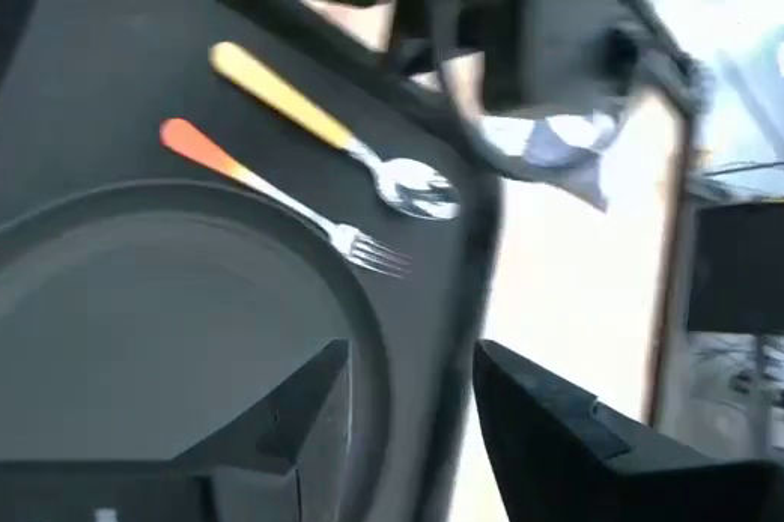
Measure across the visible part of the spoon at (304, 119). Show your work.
Actual size ≈ 20.8 cm
Edges: (209, 59), (456, 215)
Size in pixels = √((456 − 209)² + (215 − 59)²) = 292 px
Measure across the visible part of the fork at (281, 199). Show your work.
Actual size ≈ 18.3 cm
Edges: (163, 126), (404, 275)
Size in pixels = √((404 − 163)² + (275 − 126)²) = 283 px
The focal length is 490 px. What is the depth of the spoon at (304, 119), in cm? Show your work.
Distance from the camera = focal length × actual size / size in pixels = 490 × 20.8 / 292 = 34.9 cm
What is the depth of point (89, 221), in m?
0.24
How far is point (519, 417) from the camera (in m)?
0.08
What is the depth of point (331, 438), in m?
0.08
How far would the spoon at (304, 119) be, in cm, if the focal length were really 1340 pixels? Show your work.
Distance from the camera = focal length × actual size / size in pixels = 1340 × 20.8 / 292 = 95.5 cm
